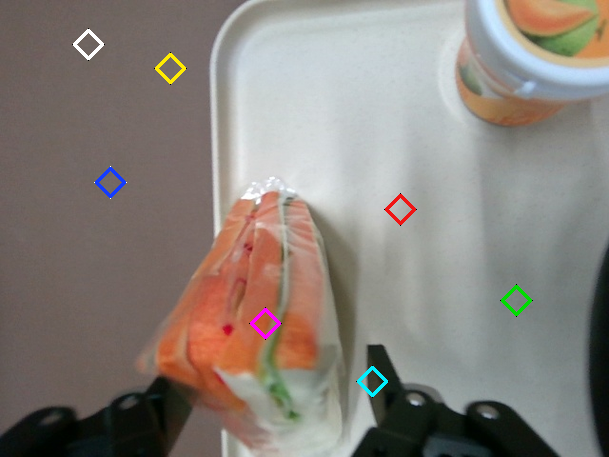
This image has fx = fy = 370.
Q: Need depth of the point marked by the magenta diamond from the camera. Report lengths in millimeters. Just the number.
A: 113
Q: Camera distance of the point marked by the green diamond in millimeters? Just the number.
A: 170
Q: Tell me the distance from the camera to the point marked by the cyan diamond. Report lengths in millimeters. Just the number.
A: 128
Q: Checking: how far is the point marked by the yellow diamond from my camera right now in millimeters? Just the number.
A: 213
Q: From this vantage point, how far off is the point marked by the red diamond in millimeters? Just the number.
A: 181
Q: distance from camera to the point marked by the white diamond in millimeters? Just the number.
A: 228
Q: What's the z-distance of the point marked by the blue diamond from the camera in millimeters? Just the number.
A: 237
